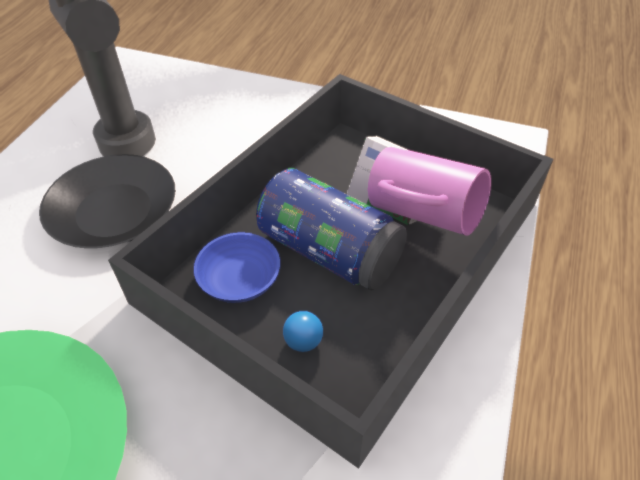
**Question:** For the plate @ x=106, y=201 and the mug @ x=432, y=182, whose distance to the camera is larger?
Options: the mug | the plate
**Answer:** the plate

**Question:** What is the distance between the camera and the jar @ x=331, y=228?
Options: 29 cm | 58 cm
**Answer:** 58 cm

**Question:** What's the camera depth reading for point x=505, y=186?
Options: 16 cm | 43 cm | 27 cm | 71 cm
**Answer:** 71 cm

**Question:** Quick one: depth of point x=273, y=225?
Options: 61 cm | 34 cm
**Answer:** 61 cm

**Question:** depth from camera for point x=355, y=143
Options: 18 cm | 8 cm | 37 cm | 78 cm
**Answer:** 78 cm

